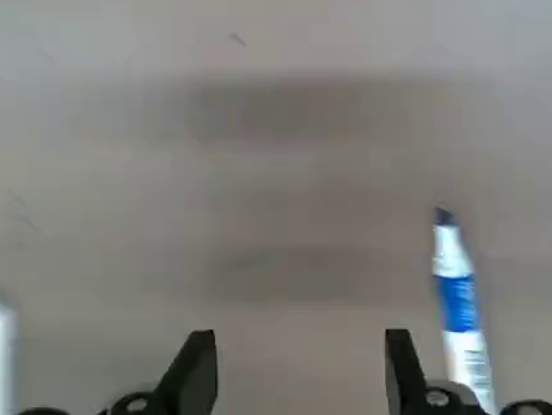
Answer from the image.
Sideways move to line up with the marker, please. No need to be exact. Right: 7 cm.
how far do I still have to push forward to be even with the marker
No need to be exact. 9 cm.
